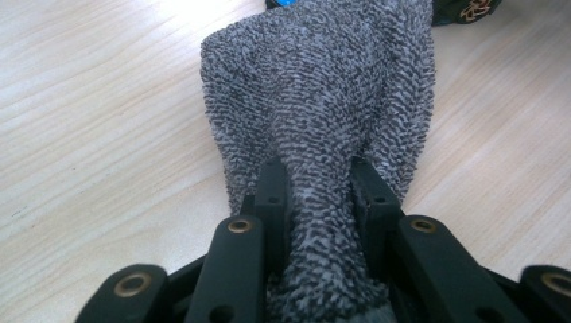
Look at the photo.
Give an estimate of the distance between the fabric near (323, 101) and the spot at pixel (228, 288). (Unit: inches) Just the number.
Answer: 2.4
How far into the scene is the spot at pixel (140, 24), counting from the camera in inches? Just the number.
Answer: 7.2
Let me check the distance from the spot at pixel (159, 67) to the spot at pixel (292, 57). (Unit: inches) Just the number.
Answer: 4.1
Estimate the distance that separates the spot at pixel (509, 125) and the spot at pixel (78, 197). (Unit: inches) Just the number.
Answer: 8.6
